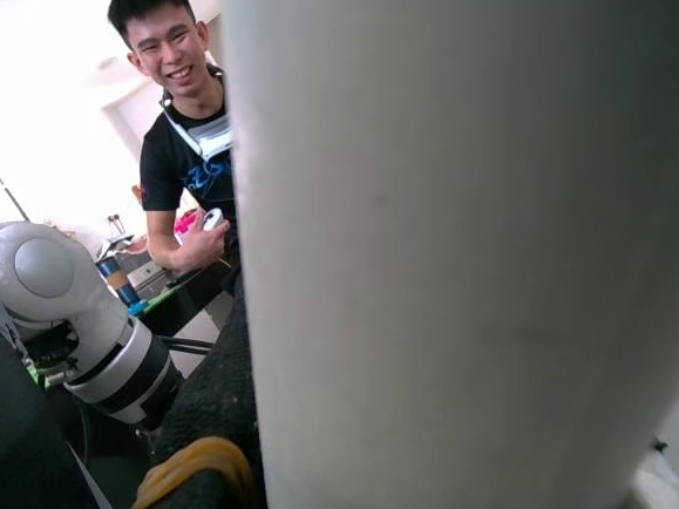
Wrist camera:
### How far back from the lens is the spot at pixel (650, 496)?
7.1 centimeters

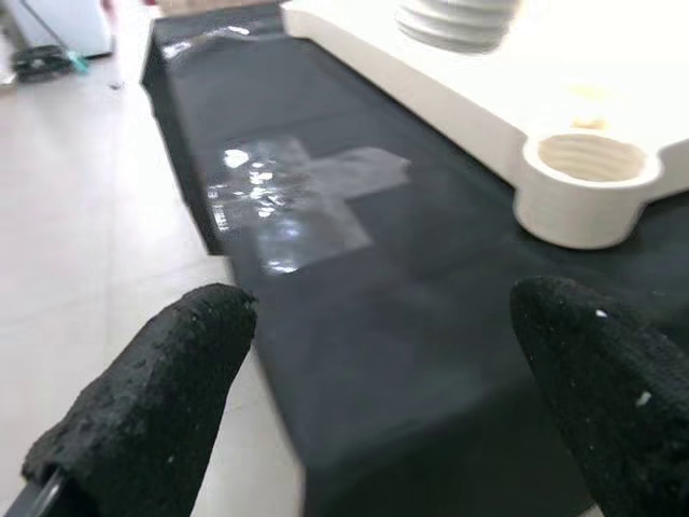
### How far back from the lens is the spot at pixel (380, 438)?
16.0 centimeters

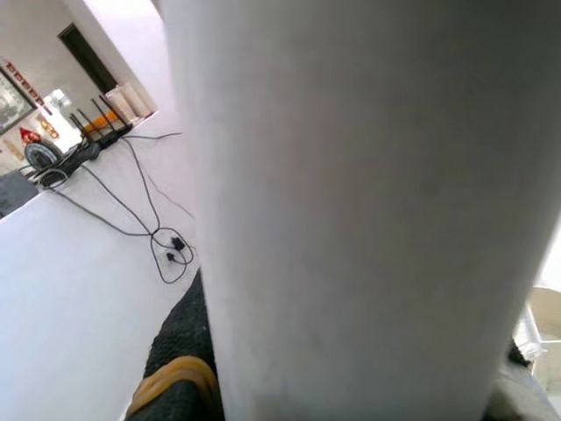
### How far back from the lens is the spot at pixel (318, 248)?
5.2 centimeters

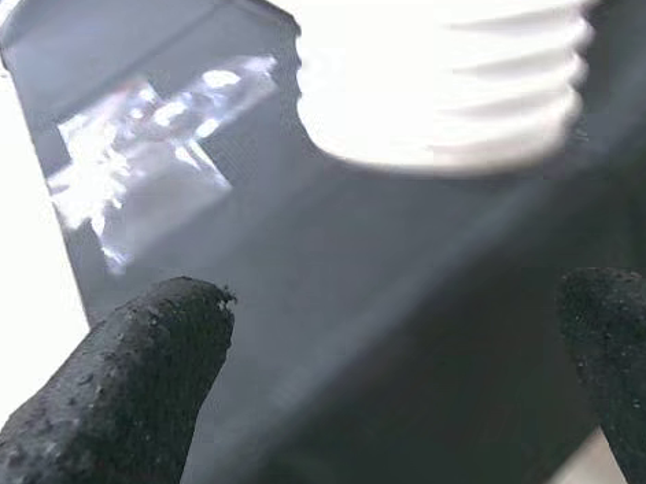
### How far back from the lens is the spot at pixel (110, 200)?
26.4 centimeters

